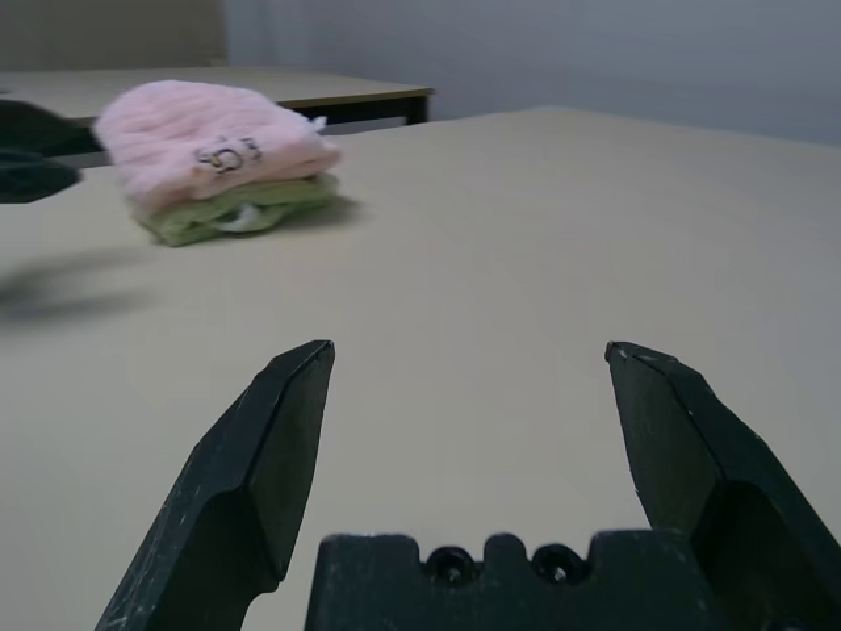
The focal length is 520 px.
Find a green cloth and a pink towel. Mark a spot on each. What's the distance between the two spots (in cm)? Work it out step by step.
Green cloth: pixel (191, 222), depth ≈ 42.3 cm
Pink towel: pixel (181, 141), depth ≈ 41.2 cm
Gap in the image plane ≈ 6.4 cm
Depth gap = 42.3 − 41.2 = 1.1 cm
Distance = √(gap in the image plane² + depth gap²) = √(6.4² + 1.1²) = 6.5 cm
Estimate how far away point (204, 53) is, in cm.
200.8
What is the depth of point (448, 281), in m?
0.363
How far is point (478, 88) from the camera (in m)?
1.365
